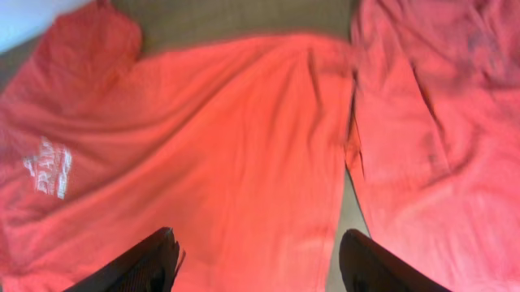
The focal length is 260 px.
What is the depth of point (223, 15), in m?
0.43
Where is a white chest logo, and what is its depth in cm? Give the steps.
Pixel: (47, 165)
Endpoints: (40, 191), (55, 144)
Apparent size = √((55 − 40)² + (191 − 144)²) = 49 px
Physical size ≈ 9.8 cm
Distance from the camera = focal length × physical size / apparent size = 260 × 9.8 / 49 = 52.0 cm
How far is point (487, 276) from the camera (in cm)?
36.6
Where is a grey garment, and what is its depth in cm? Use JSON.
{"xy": [193, 23], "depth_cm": 43.9}
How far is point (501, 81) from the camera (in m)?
0.34
